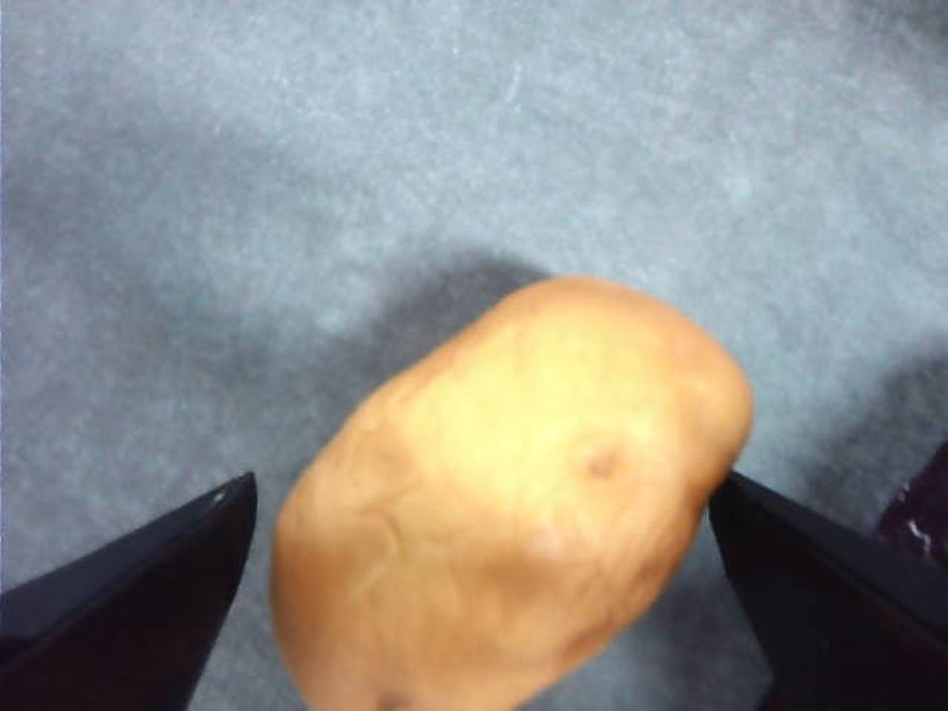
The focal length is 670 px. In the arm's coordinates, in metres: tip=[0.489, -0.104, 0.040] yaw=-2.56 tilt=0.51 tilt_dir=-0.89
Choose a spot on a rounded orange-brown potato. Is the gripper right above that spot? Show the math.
Rounded orange-brown potato: pixel (511, 489)
Where the gripper would land: (484, 492)
Gap right in the image ≈ 0.006 m
Gap up in the image ≈ 0.002 m
Image right, in the arm's axes = (cos(yaw), sin(yaw)) = (cos(-2.56), sin(-2.56)) = (-0.836, -0.549)
Image up, in the arm's axes = (-sin(yaw), cos(yaw)) = (0.549, -0.836)
Move = gap right × image right + gap up × image up = 0.006 × (-0.836, -0.549) + 0.002 × (0.549, -0.836) = (-0.004, -0.005) m
New position = tip + move = (0.489, -0.104) + (-0.004, -0.005) = (0.485, -0.109) m
Distance to move = √((-0.004)² + (-0.005)²) = 0.006 m
Lined up (within 0.02 m)? 0.006 < 0.02, so yes
